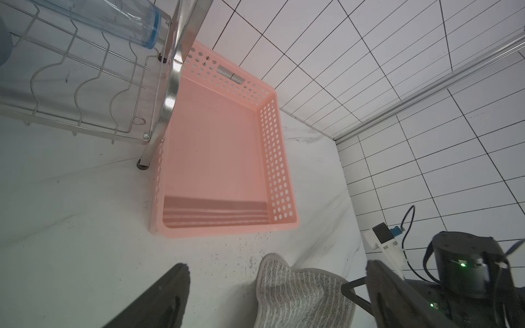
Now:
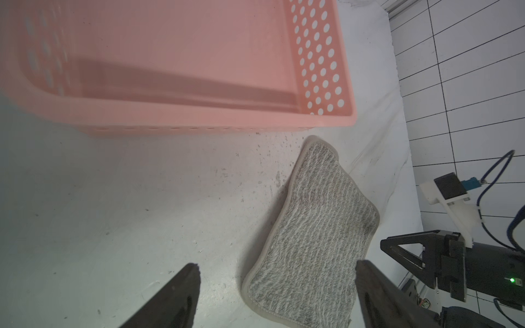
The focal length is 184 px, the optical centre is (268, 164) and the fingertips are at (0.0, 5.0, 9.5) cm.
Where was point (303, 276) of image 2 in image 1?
out of view
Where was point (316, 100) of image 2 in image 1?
[278, 209]
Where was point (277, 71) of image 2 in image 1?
[256, 189]
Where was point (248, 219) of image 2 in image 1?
[228, 291]
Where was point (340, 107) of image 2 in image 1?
[290, 215]
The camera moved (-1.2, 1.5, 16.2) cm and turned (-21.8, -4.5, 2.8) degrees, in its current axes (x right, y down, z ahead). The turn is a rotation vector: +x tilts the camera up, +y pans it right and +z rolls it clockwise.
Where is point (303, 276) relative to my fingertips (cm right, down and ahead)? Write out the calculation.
In image 1: out of view, so can't triangulate
Estimated depth ≈ 25.1 cm
Right of the camera ≈ 4.7 cm
Down from the camera ≈ 14.3 cm
Offset = (right, down, depth) - fingertips = (4.7, 14.3, 25.1) - (0.0, 5.0, 9.5) = (4.7, 9.3, 15.6) cm
Between the fingers? no
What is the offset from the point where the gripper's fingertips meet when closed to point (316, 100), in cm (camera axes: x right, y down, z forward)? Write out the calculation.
In image 1: (278, 209)
Lens distortion: small, but non-square pixels can throw off triangulation
Estimated depth ≈ 25.4 cm
Right of the camera ≈ 6.6 cm
Down from the camera ≈ -8.3 cm
Offset = (right, down, depth) - fingertips = (6.6, -8.3, 25.4) - (0.0, 5.0, 9.5) = (6.6, -13.3, 15.9) cm
Between the fingers? no
